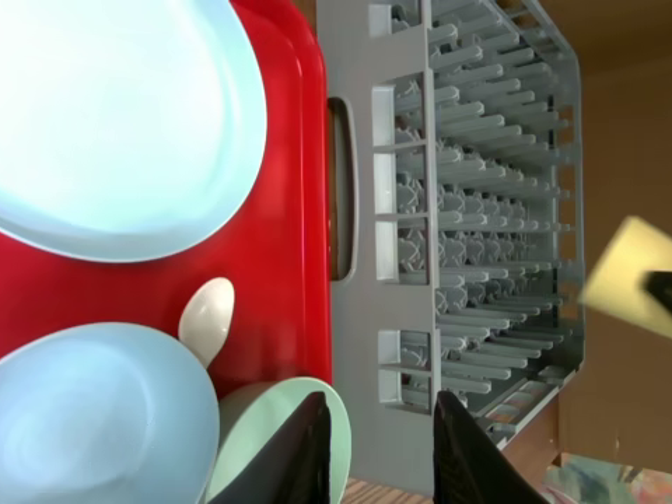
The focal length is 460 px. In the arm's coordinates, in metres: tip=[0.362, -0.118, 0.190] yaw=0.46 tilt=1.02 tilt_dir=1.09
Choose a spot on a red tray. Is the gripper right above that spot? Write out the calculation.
Red tray: at (18, 293)
Spot straight below the gripper: (65, 341)
Offset right in the image ≈ -0.013 m
Offset up in the image ≈ 0.021 m
Image right, in the arm's axes = (cos(yaw), sin(yaw)) = (cos(0.46), sin(0.46)) = (0.896, 0.444)
Image up, in the arm's axes = (-sin(yaw), cos(yaw)) = (-0.444, 0.896)
Move = offset right × image right + offset up × image up = -0.013 × (0.896, 0.444) + 0.021 × (-0.444, 0.896) = (-0.021, 0.013) m
Goal = tip + move = (0.362, -0.118) + (-0.021, 0.013) = (0.341, -0.105) m
Length of the move = √((-0.021)² + 0.013²) = 0.025 m
Lined up (within 0.02 m)? 0.025 ≥ 0.02, so no
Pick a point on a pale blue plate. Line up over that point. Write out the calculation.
Pale blue plate: at (81, 426)
Spot straight below the gripper: (65, 341)
Offset right in the image ≈ 0.016 m
Offset up in the image ≈ -0.046 m
Image right, in the arm's axes = (cos(yaw), sin(yaw)) = (cos(0.46), sin(0.46)) = (0.896, 0.444)
Image up, in the arm's axes = (-sin(yaw), cos(yaw)) = (-0.444, 0.896)
Move = offset right × image right + offset up × image up = 0.016 × (0.896, 0.444) + (-0.046) × (-0.444, 0.896) = (0.035, -0.034) m
Goal = tip + move = (0.362, -0.118) + (0.035, -0.034) = (0.397, -0.152) m
Length of the move = √(0.035² + (-0.034)²) = 0.049 m
Lined up before moving (within 0.02 m)? 0.049 ≥ 0.02, so no
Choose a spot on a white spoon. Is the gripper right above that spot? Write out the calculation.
White spoon: at (206, 319)
Spot straight below the gripper: (65, 341)
Offset right in the image ≈ 0.080 m
Offset up in the image ≈ 0.004 m
Image right, in the arm's axes = (cos(yaw), sin(yaw)) = (cos(0.46), sin(0.46)) = (0.896, 0.444)
Image up, in the arm's axes = (-sin(yaw), cos(yaw)) = (-0.444, 0.896)
Move = offset right × image right + offset up × image up = 0.080 × (0.896, 0.444) + 0.004 × (-0.444, 0.896) = (0.070, 0.039) m
Goal = tip + move = (0.362, -0.118) + (0.070, 0.039) = (0.432, -0.079) m
Length of the move = √(0.070² + 0.039²) = 0.080 m
Lined up (within 0.02 m)? 0.080 ≥ 0.02, so no
